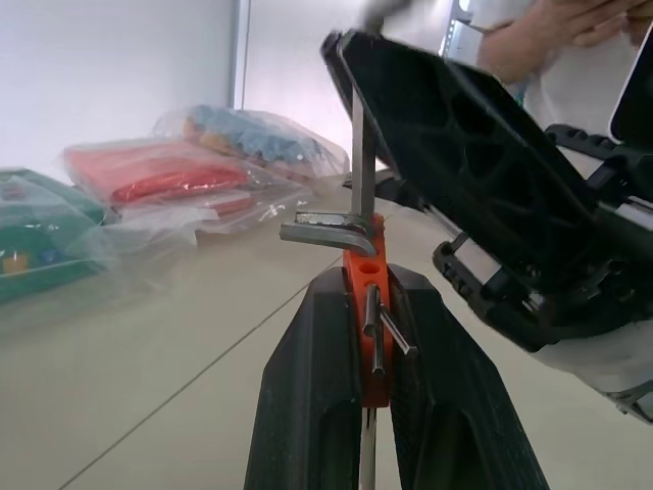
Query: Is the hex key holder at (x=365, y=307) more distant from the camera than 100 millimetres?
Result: Nope.
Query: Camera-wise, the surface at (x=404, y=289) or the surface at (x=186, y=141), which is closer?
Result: The surface at (x=404, y=289).
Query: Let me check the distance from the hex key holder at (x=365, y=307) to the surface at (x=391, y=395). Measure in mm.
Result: 16 millimetres.
